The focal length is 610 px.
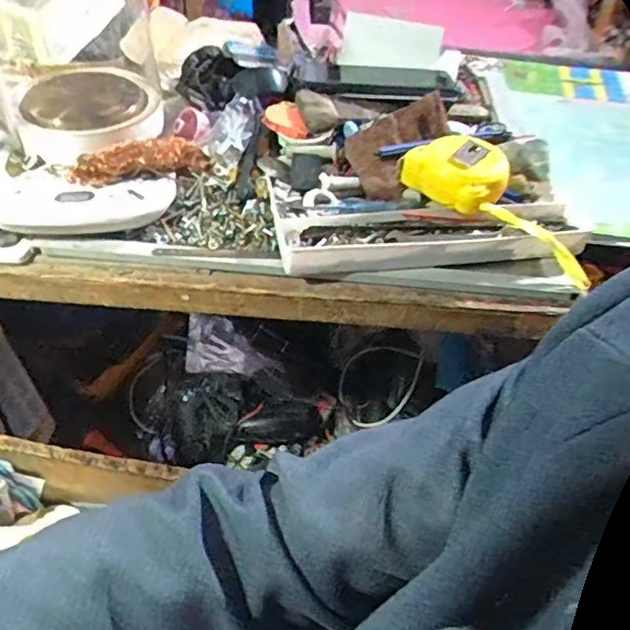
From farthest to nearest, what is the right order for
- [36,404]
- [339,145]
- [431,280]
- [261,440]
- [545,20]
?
[545,20] > [261,440] > [36,404] > [339,145] > [431,280]

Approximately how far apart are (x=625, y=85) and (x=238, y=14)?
1270mm

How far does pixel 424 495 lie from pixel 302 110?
407 millimetres

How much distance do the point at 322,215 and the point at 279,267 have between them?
5.9 centimetres

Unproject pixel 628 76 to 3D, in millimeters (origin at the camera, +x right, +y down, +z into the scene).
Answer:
(998, -758, 1952)

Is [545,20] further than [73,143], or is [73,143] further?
[545,20]

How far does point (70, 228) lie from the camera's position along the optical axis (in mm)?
512

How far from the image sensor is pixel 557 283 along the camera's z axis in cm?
51.6

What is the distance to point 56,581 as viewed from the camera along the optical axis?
0.277m

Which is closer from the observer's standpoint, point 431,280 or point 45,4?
point 431,280

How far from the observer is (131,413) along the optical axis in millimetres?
830

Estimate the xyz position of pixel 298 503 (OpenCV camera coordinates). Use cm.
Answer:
(-0.8, 9.2, 29.9)

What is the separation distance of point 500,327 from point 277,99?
1.006 feet

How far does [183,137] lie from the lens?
0.573 m

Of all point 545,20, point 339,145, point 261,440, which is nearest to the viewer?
point 339,145

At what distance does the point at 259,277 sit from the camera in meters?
0.514

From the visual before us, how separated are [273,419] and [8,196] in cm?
43.7

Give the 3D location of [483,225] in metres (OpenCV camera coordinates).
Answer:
(0.146, -0.078, 0.531)

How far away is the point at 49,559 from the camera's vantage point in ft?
0.939

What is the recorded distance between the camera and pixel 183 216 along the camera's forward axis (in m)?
0.542

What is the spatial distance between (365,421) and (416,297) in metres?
0.353

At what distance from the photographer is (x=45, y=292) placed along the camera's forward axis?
52.6 centimetres

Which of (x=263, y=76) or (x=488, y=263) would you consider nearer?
(x=488, y=263)
